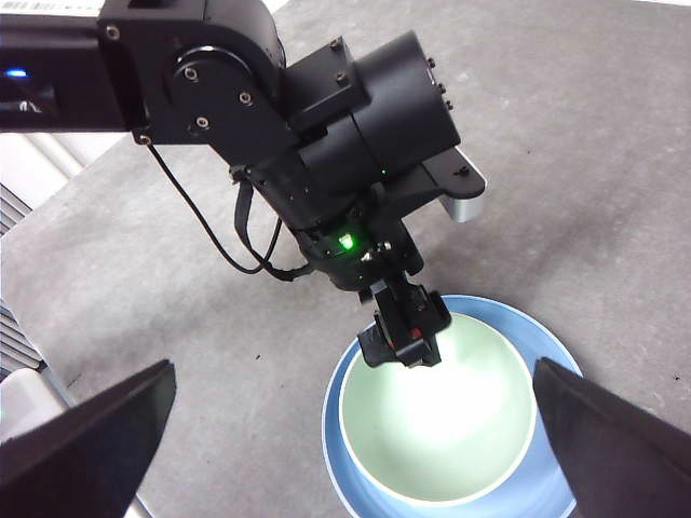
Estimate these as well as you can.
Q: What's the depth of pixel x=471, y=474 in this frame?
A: ~0.337 metres
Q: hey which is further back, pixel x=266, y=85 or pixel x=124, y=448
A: pixel x=266, y=85
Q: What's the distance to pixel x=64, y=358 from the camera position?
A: ~0.534 metres
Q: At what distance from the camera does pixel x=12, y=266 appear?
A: ~0.657 metres
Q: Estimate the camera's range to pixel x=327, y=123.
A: ~0.225 metres
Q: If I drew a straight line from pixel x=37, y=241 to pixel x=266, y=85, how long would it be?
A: ~0.615 metres
